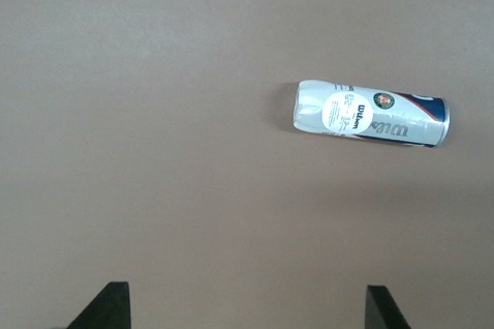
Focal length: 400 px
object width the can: 69 millimeters
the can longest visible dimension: 214 millimeters
